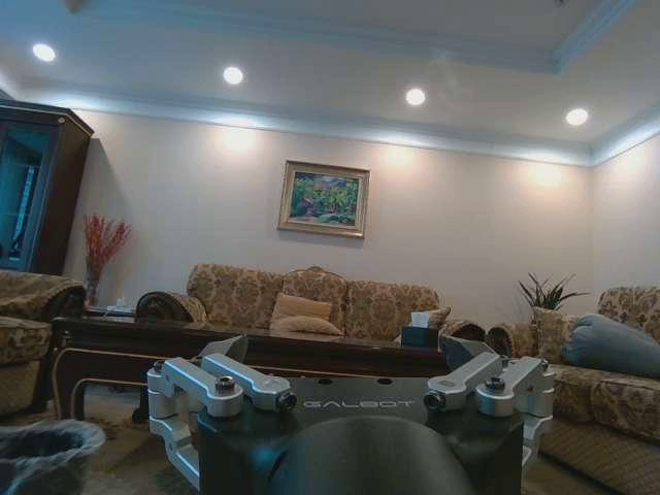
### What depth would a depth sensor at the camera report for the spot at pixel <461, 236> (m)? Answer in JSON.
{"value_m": 3.80}

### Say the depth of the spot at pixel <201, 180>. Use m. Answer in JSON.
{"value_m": 3.73}

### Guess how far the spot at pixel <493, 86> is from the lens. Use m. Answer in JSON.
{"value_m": 3.22}

